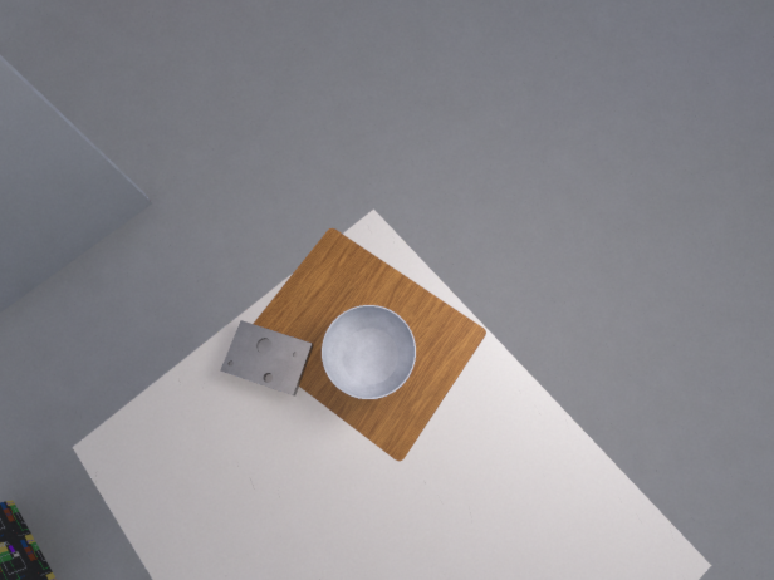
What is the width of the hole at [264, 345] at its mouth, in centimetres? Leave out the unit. 2.9
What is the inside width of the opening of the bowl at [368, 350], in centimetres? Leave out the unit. 15.6
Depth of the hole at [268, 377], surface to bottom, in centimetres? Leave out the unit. 1.6
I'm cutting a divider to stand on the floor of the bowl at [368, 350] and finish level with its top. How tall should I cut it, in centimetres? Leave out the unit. 6.1
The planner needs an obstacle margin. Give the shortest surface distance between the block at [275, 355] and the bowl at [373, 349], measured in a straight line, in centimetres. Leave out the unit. 3.4
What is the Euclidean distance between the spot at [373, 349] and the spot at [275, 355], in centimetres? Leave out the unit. 17.7
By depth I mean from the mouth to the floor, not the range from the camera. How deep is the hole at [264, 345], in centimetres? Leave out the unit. 1.1
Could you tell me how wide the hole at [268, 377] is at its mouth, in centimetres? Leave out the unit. 1.7
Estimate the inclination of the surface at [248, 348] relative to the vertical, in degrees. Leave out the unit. 90
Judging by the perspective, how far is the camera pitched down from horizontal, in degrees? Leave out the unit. 74
